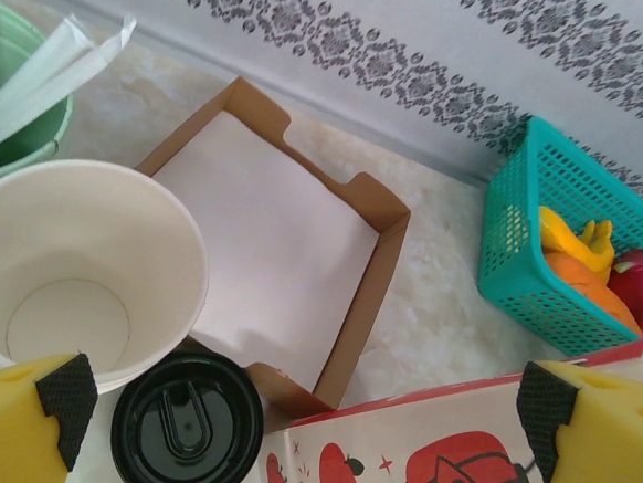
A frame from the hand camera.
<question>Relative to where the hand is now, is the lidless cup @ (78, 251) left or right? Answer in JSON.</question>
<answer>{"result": "left"}</answer>
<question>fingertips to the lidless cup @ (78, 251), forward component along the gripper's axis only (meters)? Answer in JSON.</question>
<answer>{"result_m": 0.123}</answer>
